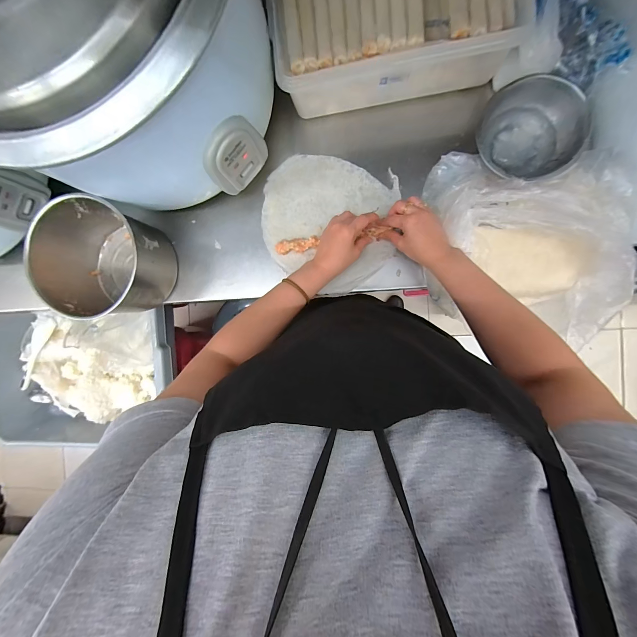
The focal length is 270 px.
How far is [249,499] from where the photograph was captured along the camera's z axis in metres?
0.152

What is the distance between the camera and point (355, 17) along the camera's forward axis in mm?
392

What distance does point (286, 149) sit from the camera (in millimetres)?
507

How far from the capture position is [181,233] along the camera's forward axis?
1.779 ft

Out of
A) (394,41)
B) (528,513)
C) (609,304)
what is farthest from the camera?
(394,41)

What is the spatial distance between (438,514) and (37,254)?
0.645m

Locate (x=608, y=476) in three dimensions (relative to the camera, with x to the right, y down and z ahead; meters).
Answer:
(0.183, 0.099, 0.173)

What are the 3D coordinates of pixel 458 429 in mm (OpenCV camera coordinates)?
(87, 69, 170)

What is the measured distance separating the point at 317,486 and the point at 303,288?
312 millimetres

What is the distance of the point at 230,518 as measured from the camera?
0.487ft

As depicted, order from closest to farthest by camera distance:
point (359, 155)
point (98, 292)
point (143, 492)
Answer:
point (143, 492) → point (359, 155) → point (98, 292)

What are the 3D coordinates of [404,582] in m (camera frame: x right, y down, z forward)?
(0.041, 0.125, 0.130)

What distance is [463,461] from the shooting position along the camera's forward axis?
0.159 meters

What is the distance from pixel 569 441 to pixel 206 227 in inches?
23.29

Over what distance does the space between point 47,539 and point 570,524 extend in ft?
0.882

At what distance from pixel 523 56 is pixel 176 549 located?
67.5 cm

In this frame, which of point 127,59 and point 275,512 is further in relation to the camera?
point 127,59

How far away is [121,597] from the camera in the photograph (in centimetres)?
12.9

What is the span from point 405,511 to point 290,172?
0.532m

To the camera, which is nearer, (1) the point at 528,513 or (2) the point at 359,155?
(1) the point at 528,513

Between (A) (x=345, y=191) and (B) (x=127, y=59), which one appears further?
(A) (x=345, y=191)

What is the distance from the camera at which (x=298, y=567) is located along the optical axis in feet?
0.450

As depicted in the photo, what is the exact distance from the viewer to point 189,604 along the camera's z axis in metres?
0.127
